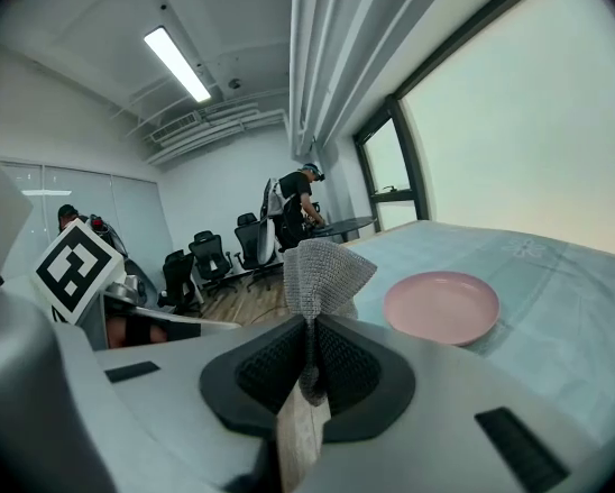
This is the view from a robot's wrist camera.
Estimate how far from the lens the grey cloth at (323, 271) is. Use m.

~0.12 meters

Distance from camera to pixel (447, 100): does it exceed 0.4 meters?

yes

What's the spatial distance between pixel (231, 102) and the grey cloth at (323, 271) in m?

~3.39 meters

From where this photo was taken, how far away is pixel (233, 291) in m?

~2.70 meters

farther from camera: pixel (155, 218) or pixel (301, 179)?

pixel (155, 218)

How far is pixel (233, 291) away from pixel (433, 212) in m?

~2.91 meters

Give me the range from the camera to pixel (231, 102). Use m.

~2.14 meters

